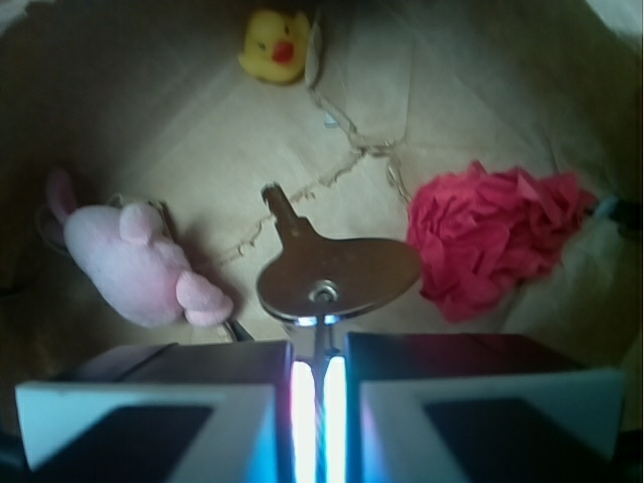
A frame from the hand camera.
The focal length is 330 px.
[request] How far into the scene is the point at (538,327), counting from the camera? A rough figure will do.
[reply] Roughly 13 cm.
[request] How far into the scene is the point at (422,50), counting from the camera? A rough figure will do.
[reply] Roughly 15 cm.
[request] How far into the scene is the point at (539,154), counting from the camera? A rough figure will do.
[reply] Roughly 14 cm.
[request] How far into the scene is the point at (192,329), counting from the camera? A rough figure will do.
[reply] Roughly 16 cm.
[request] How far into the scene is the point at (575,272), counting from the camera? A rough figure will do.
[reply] Roughly 12 cm.
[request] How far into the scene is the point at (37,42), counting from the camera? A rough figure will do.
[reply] Roughly 11 cm.
